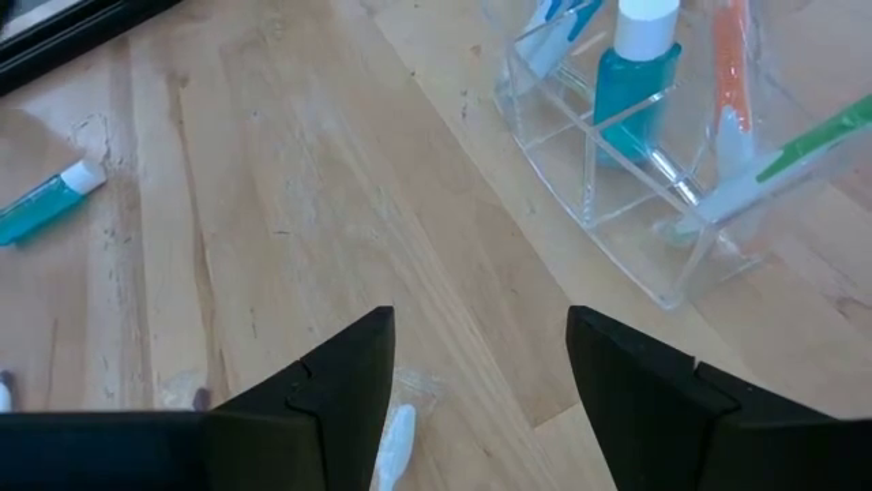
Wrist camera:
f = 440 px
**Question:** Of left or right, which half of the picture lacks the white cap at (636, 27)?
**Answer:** left

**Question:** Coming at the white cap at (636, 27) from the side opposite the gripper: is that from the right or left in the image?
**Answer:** right

